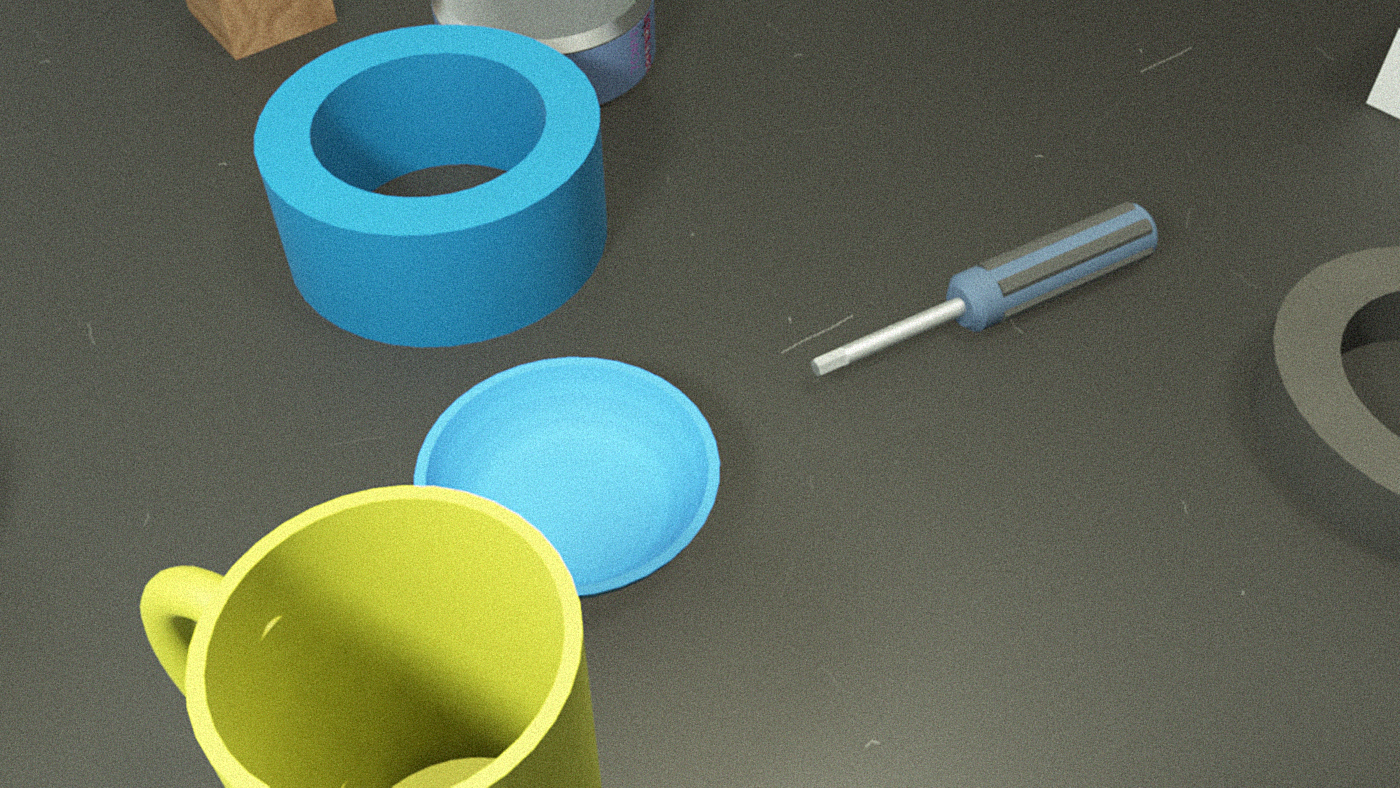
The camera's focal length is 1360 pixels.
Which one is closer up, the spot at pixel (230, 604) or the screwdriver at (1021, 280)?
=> The spot at pixel (230, 604).
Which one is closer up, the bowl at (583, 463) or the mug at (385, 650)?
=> The mug.
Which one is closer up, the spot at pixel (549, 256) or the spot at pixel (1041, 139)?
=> The spot at pixel (549, 256).
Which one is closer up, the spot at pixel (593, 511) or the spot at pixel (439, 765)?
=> The spot at pixel (439, 765).
